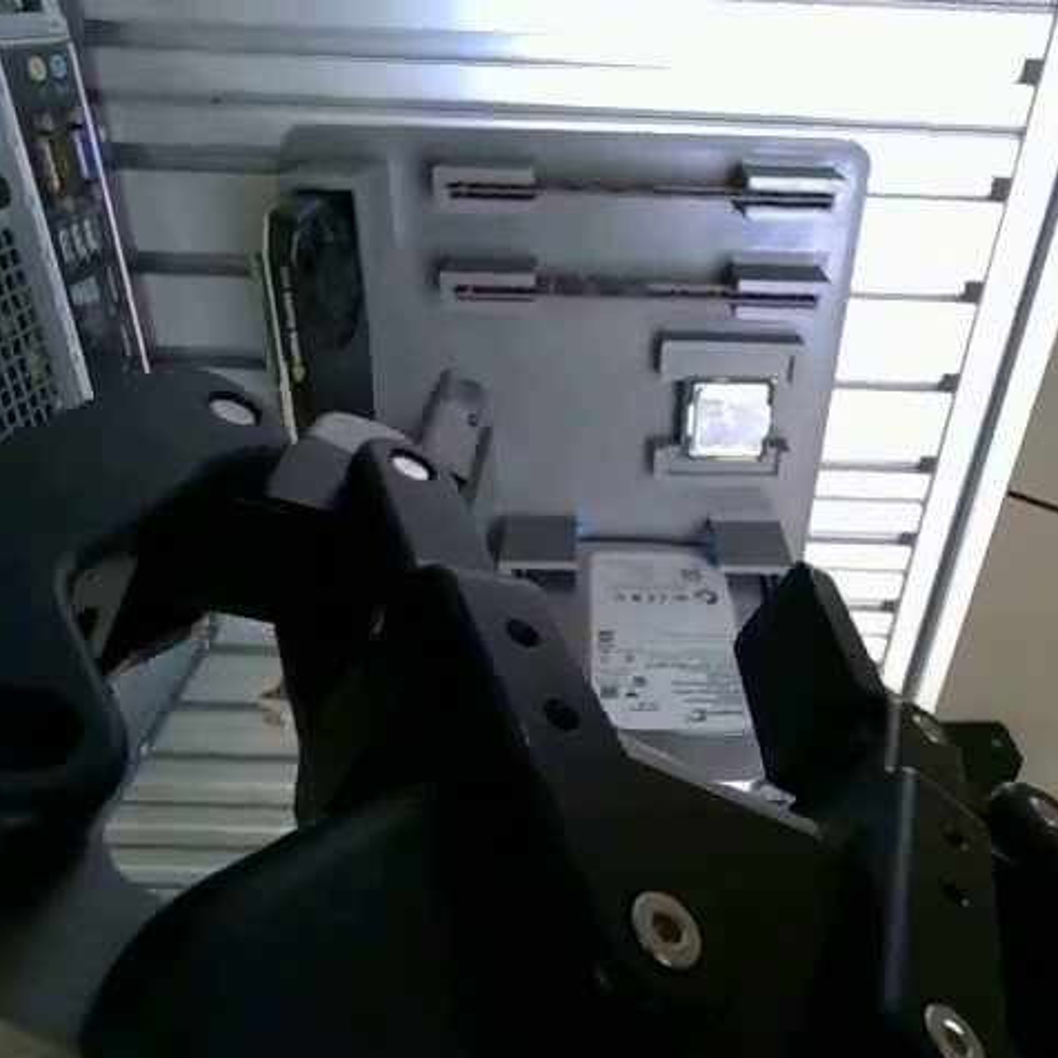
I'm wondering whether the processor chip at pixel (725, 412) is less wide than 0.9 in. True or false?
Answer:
false
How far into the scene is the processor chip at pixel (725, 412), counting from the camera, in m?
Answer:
Close to 0.361 m.
